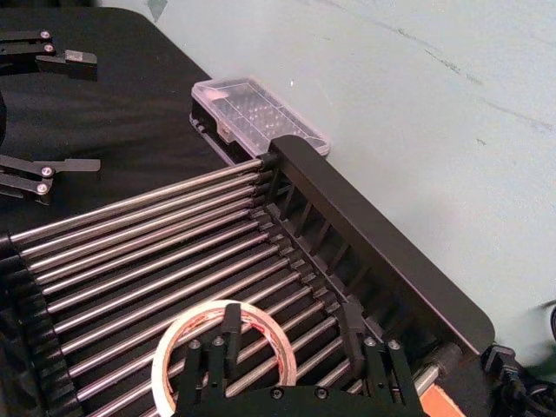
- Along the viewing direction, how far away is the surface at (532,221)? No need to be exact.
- 0.25 meters
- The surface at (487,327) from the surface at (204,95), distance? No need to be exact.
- 0.35 meters
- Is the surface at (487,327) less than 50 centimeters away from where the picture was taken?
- yes
